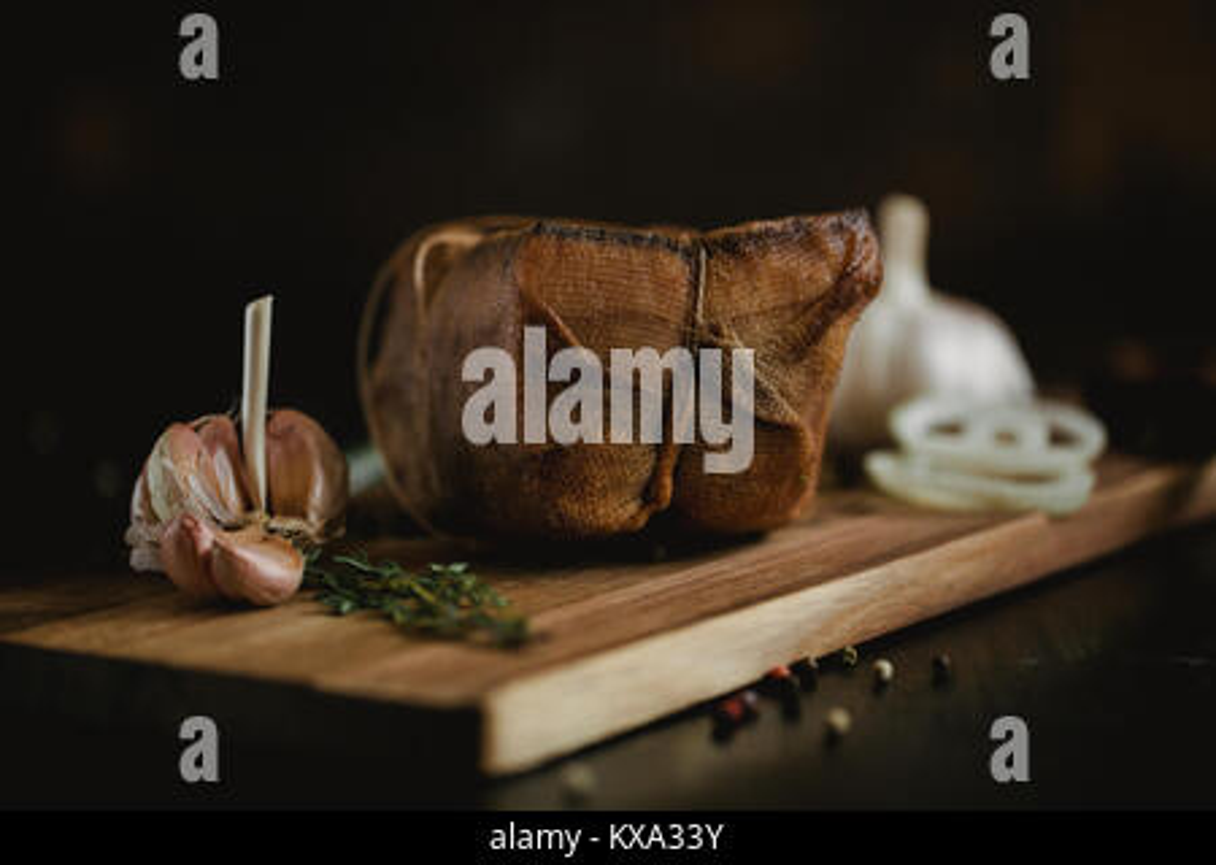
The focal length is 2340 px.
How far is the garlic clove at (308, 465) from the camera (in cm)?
55.5
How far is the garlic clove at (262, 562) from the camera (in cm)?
50.5
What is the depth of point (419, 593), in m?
0.507
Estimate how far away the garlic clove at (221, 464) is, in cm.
54.1
